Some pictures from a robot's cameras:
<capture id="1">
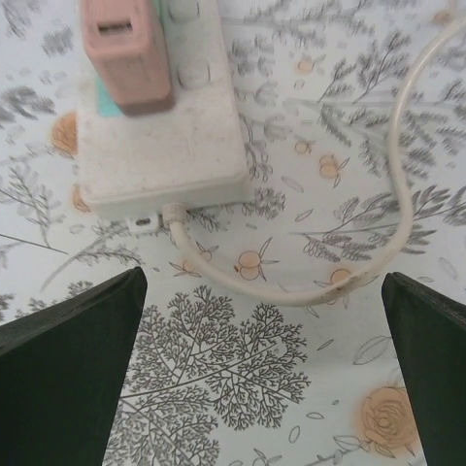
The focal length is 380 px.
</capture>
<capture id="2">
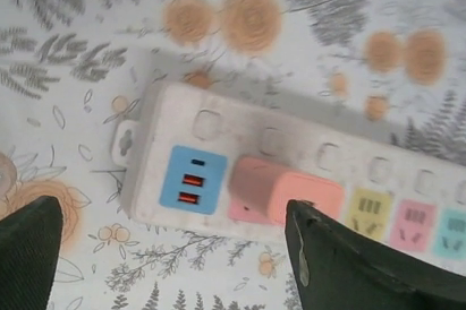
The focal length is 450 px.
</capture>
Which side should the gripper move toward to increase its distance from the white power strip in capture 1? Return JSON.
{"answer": "right"}

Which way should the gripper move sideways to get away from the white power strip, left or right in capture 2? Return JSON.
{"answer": "left"}

